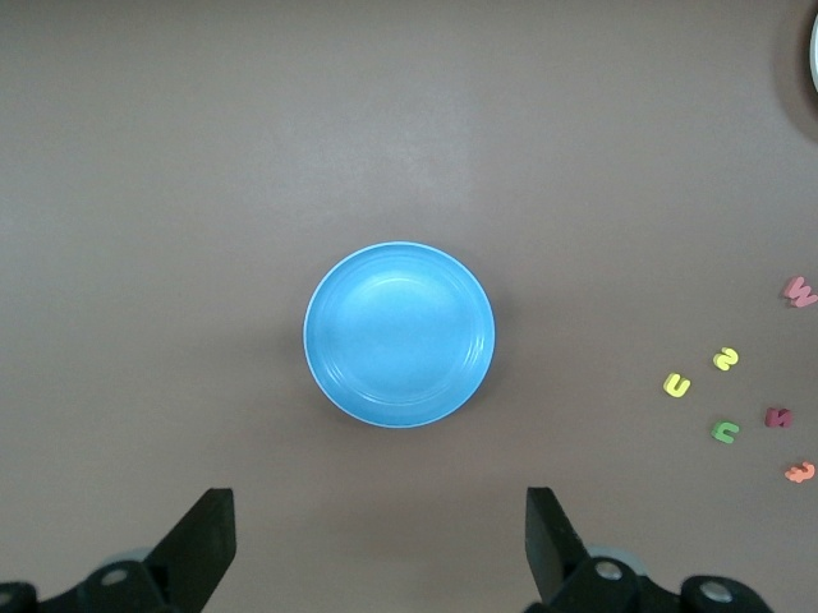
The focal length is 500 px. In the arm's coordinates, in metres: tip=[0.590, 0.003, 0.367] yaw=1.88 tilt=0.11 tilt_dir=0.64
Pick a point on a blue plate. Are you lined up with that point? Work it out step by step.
Blue plate: at (399, 322)
Spot straight below the gripper: (390, 306)
Error right in the picture ≈ 0.009 m
Error up in the picture ≈ -0.018 m
Picture right, in the arm's axes = (cos(yaw), sin(yaw)) = (cos(1.88), sin(1.88)) = (-0.304, 0.953)
Picture up, in the arm's axes = (-sin(yaw), cos(yaw)) = (-0.953, -0.304)
Move = error right × picture right + error up × picture up = 0.009 × (-0.304, 0.953) + (-0.018) × (-0.953, -0.304) = (0.014, 0.014) m
Goal = tip + move = (0.590, 0.003) + (0.014, 0.014) = (0.604, 0.017) m
Length of the move = √(0.014² + 0.014²) = 0.01980 m
Lined up (within 0.02 m)? 0.01980 < 0.02, so yes
